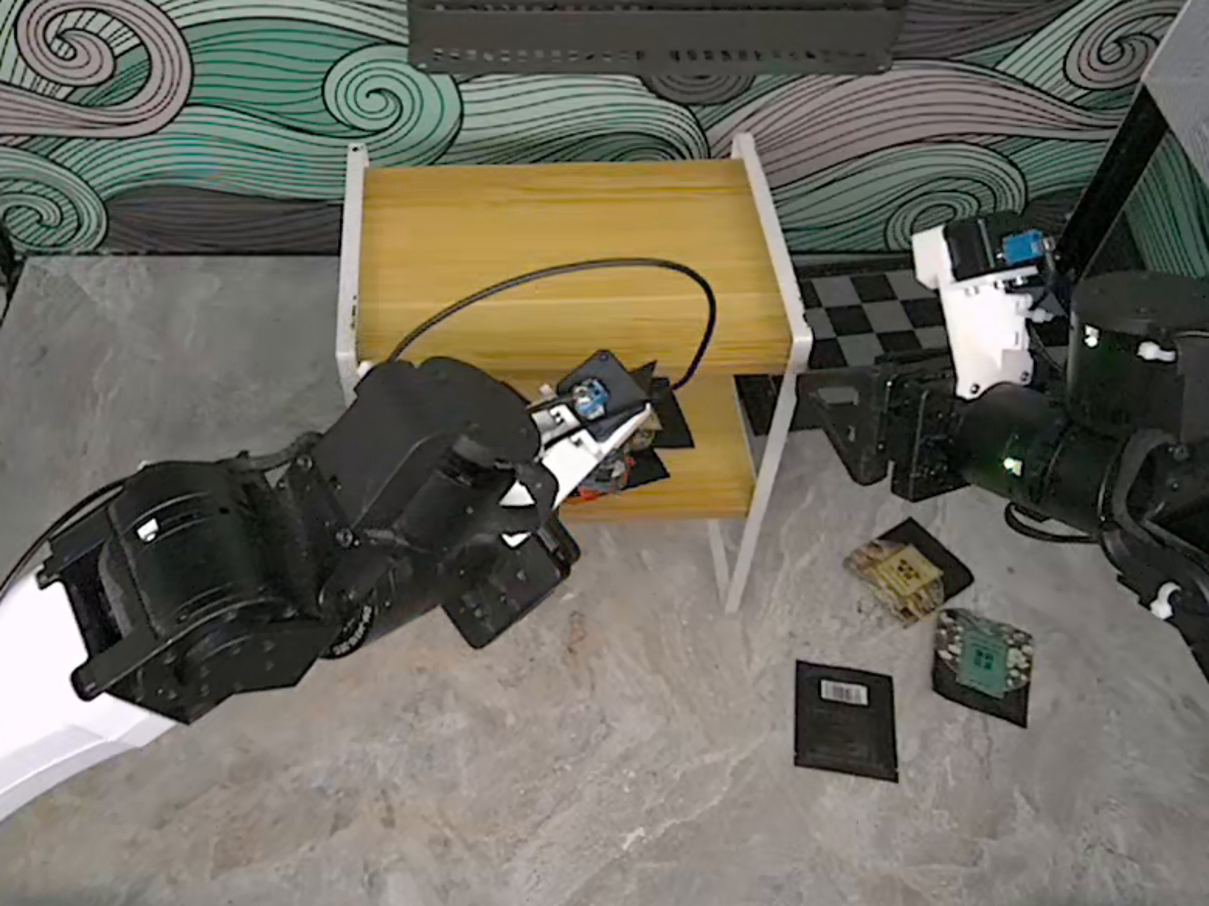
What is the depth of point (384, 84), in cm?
112.6
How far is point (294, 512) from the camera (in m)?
0.431
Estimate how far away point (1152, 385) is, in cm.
47.5
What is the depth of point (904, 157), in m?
1.182
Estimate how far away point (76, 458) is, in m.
1.070
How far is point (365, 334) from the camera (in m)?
0.727
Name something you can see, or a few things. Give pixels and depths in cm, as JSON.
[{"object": "black tea bag with barcode", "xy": [845, 719], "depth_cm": 90.4}, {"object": "jasmine tea bag", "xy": [984, 664], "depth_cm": 92.9}, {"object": "oolong tea bag on shelf top", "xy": [897, 579], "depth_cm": 97.6}]
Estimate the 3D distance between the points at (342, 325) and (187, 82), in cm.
53.1
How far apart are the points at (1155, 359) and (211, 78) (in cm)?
89.2
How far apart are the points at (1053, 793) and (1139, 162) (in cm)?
64.1
